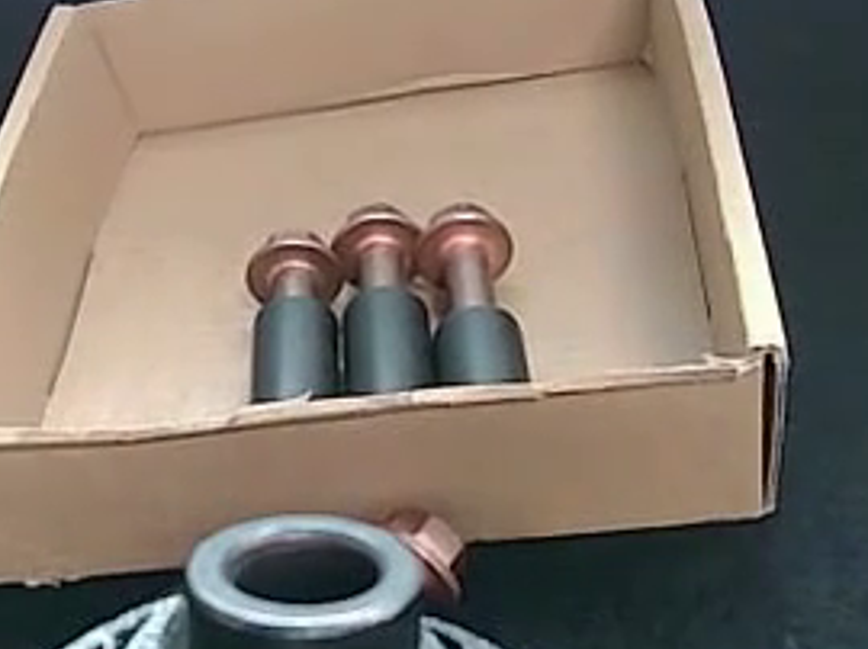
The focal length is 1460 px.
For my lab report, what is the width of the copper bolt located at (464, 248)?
0.7 inches
